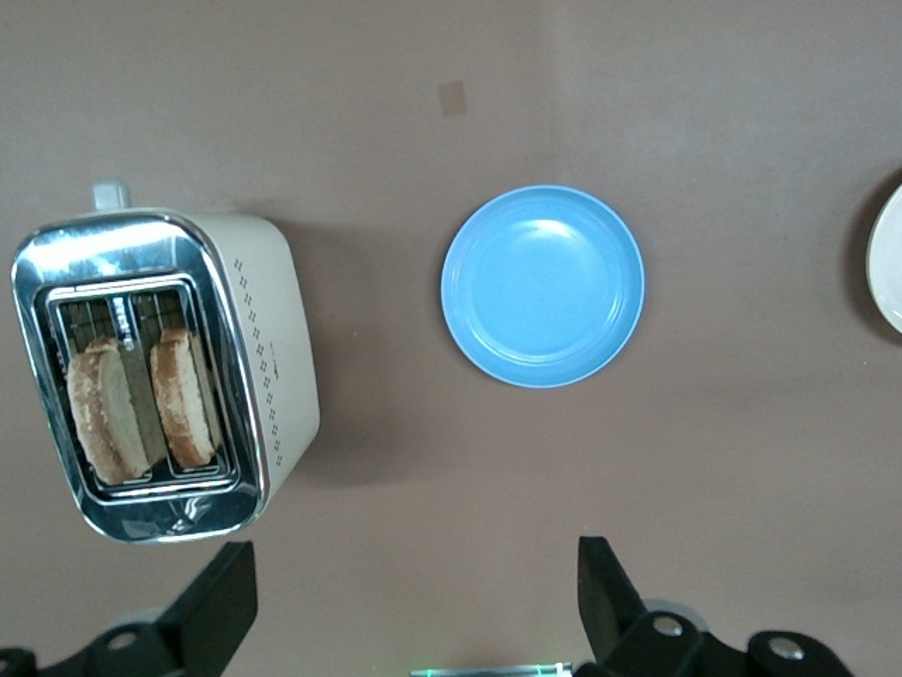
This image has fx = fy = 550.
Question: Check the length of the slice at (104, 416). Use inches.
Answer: 3.8 in

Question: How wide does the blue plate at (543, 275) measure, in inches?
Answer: 7.8 in

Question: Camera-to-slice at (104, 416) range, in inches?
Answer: 14.1 in

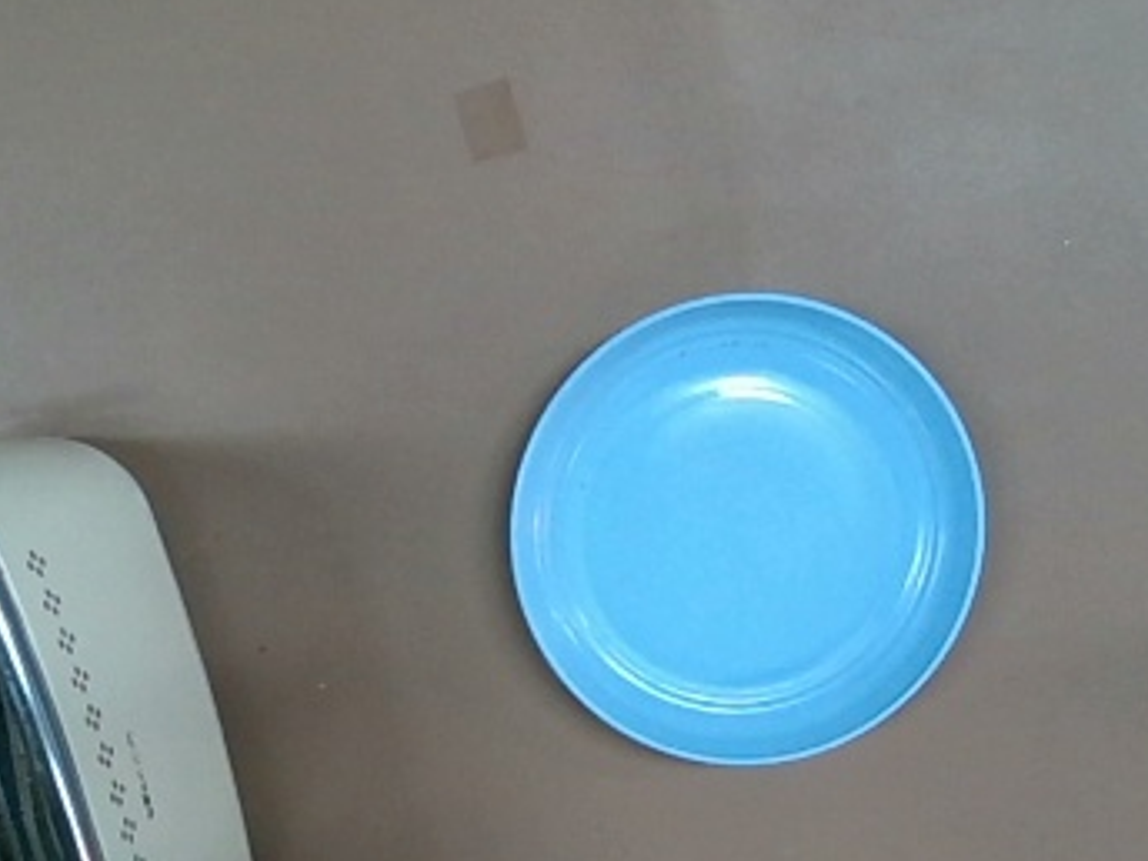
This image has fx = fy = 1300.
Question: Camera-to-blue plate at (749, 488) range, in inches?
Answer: 21.8 in

